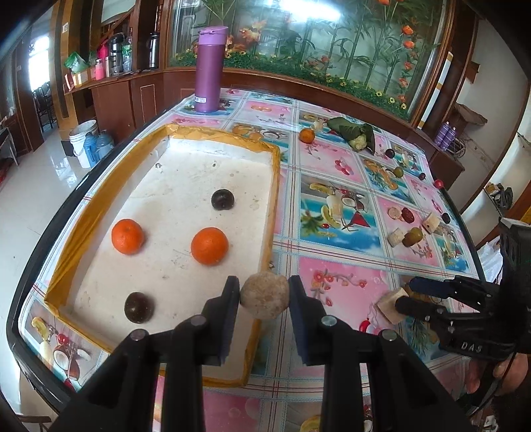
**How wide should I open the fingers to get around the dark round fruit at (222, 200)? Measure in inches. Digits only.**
1.0

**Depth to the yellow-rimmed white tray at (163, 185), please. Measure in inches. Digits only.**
9.5

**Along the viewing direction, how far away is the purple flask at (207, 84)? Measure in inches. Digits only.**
14.3

